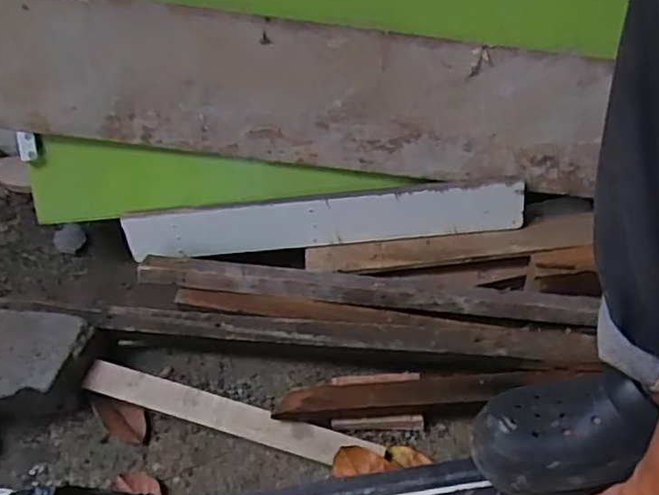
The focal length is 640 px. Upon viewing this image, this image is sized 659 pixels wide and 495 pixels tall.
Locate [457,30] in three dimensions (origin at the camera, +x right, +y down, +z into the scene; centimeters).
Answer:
(20.5, -34.6, 102.6)

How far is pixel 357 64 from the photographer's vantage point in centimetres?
78.8

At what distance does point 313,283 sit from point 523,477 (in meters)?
0.329

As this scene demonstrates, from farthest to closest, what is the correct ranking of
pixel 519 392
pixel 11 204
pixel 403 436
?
pixel 11 204
pixel 403 436
pixel 519 392

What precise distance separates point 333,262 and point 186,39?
0.315m

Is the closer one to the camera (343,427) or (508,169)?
(343,427)

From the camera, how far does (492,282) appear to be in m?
0.795

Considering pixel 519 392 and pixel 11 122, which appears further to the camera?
pixel 11 122

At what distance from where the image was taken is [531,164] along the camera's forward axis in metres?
0.793

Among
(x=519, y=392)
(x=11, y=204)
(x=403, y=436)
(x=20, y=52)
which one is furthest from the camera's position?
(x=11, y=204)

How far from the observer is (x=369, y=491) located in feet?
1.966

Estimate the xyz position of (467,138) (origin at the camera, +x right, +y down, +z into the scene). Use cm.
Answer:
(17.1, -13.5, 79.0)

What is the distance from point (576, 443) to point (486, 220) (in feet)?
1.119

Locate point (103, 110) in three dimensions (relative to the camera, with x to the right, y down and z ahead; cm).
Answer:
(-27.3, -16.6, 80.5)

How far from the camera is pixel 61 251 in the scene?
0.921m

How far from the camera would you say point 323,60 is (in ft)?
2.589

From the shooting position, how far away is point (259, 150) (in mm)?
807

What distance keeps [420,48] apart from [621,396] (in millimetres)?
469

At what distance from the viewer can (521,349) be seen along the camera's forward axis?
26.17 inches

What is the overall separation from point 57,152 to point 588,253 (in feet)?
2.160

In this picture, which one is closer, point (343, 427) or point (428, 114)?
point (343, 427)

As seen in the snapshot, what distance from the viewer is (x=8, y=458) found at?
71.9 cm

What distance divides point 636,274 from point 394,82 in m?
0.425
